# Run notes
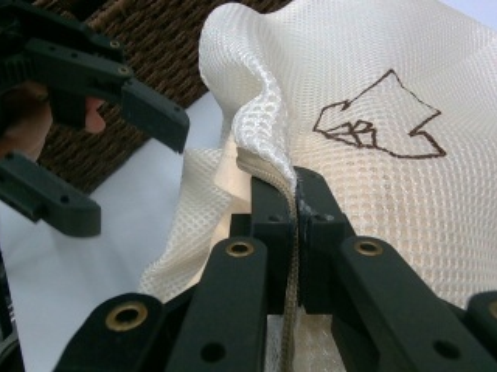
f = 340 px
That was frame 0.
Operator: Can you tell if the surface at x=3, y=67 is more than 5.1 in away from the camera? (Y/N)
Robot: Y
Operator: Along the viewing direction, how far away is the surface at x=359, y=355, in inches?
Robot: 2.6 in
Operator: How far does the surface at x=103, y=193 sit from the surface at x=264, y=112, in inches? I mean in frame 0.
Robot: 11.7 in
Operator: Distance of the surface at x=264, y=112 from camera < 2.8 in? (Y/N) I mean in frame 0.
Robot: N
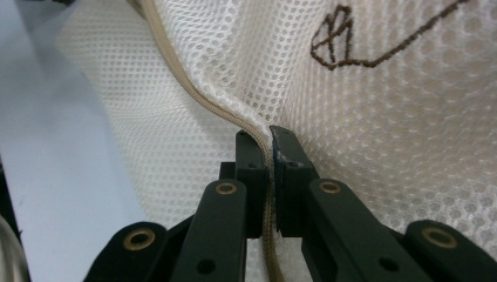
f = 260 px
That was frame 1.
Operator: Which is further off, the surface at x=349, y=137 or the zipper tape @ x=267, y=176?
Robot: the surface at x=349, y=137
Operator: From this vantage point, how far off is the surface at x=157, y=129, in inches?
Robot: 6.1 in
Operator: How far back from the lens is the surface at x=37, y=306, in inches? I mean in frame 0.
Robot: 12.6 in
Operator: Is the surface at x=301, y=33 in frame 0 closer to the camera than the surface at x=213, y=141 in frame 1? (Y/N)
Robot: N
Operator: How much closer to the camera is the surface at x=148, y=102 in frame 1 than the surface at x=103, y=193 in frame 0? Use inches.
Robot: 7.9 in
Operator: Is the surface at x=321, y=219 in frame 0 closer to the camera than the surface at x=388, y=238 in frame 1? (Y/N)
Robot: N
